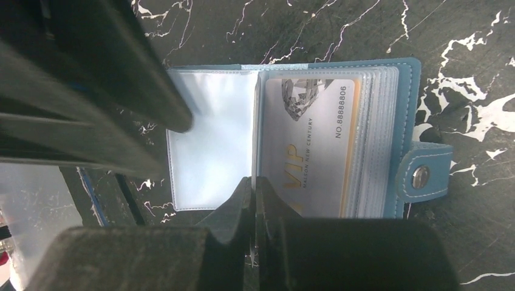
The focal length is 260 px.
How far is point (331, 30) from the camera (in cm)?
14.8
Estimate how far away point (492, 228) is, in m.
0.121
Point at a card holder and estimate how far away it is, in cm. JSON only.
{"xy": [251, 121], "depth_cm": 16.8}
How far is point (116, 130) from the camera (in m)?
0.105
